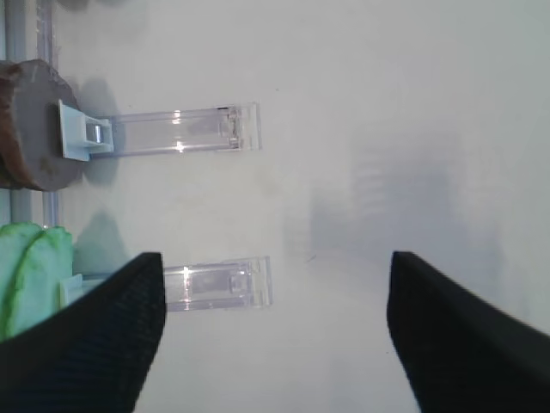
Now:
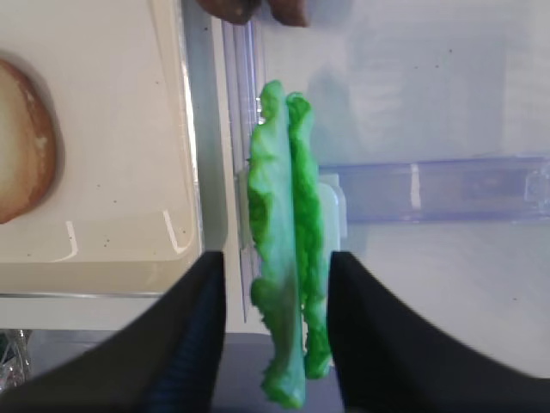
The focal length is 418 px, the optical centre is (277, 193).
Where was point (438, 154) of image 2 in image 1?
[175, 263]
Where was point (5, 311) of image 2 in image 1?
out of view
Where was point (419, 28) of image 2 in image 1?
[158, 186]
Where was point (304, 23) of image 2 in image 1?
[46, 191]
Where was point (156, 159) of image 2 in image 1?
out of view
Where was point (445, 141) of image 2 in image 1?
[179, 254]
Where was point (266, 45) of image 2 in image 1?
[64, 195]
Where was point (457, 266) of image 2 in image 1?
[195, 342]
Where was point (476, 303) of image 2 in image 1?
[210, 370]
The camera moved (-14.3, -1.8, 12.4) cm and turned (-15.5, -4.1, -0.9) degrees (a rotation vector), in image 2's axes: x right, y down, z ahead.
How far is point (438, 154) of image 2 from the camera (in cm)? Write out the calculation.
In image 1: (175, 263)
Lens distortion: small
Without the rotation = (175, 263) rotated by (15.5, 4.1, 0.9) degrees = (207, 148)
Shift in x = 207 - 438 = -231 px
Pixels from centre = 207 - 277 = -70 px
Depth = (focal length × move right - pixels from centre × move ahead) / shift = (418 × (-14.3) - (-70) × 12.4) / (-231) = (-5977.4 - (-868)) / (-231) = -5109.4 / (-231) = 22.1 cm
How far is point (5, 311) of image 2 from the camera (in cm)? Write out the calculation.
In image 1: out of view, so can't triangulate
Depth ≈ 27.0 cm
